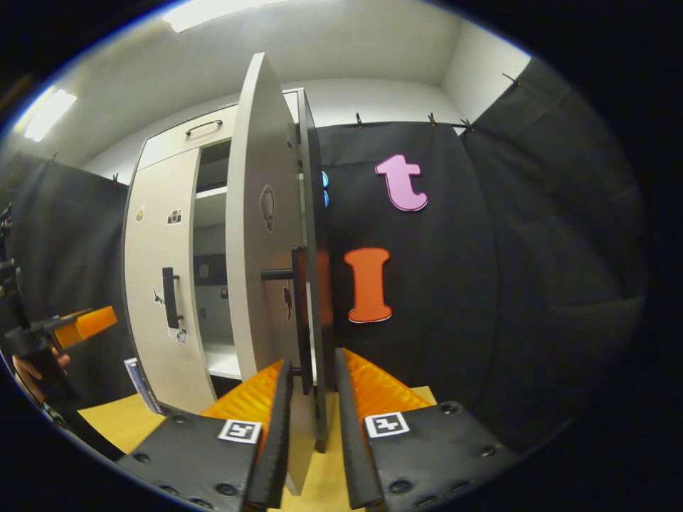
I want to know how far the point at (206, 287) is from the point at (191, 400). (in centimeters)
28.4 cm
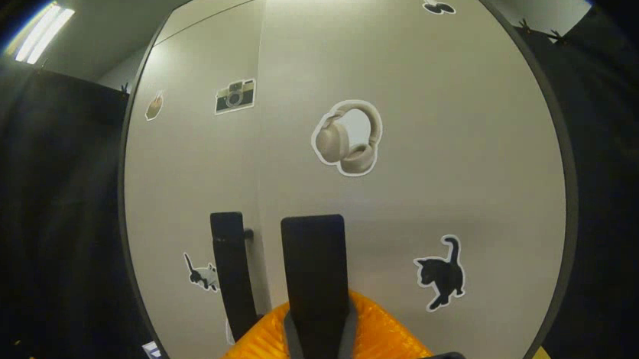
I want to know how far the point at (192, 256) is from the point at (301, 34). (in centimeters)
27.2 cm
